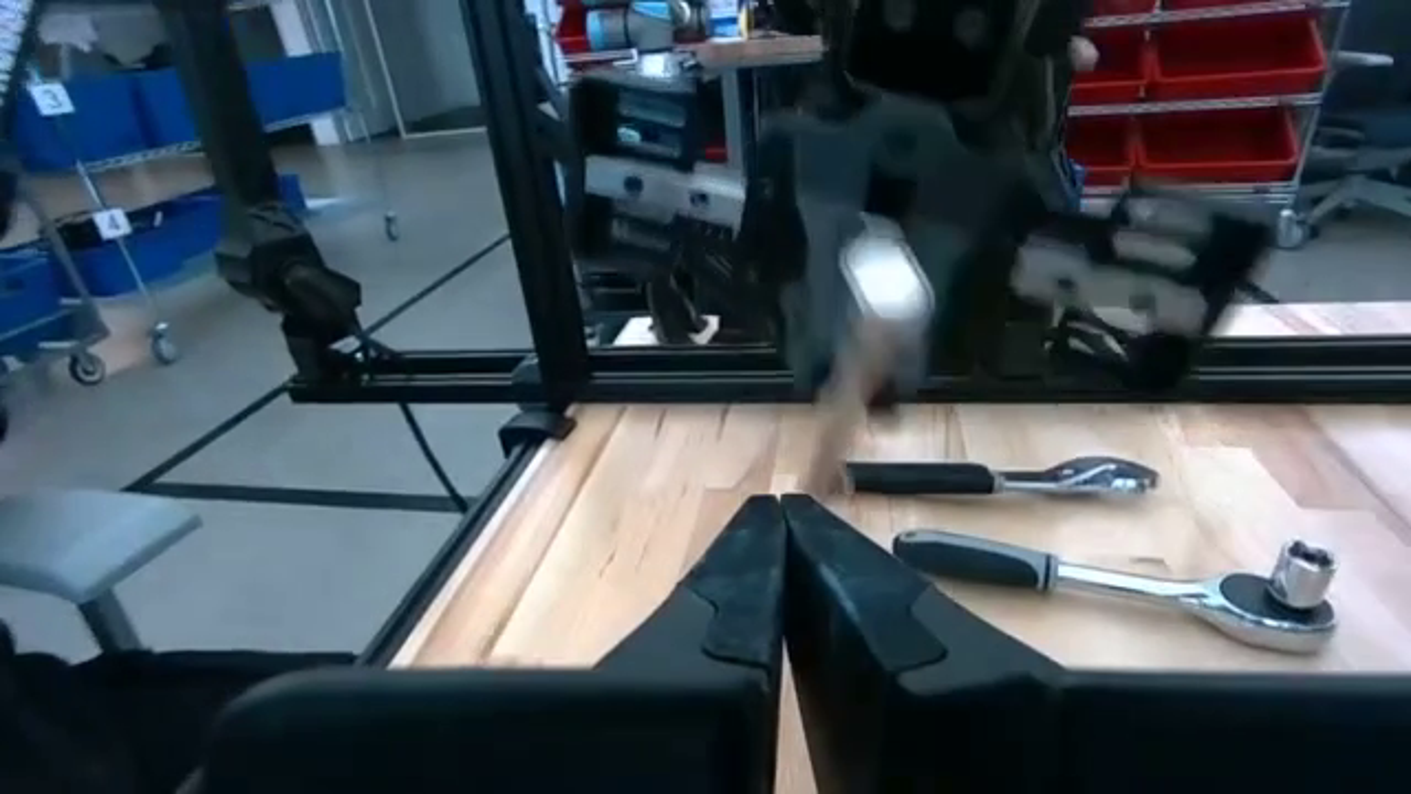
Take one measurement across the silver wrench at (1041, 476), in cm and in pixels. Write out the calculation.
Physical span ≈ 18.5 cm
Edge pixels: (849, 476), (1158, 476)
Span in the image = 1158 − 849 = 309 px
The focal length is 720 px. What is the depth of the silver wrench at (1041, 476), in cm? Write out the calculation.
Distance = focal length × physical span ÷ span in the image = 720 × 18.5 ÷ 309 = 43.1 cm
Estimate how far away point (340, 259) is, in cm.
411.5
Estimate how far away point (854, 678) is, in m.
0.067
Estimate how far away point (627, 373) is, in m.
0.613
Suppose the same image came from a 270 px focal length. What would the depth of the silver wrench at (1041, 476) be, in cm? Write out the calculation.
Distance = focal length × physical span ÷ span in the image = 270 × 18.5 ÷ 309 = 16.2 cm
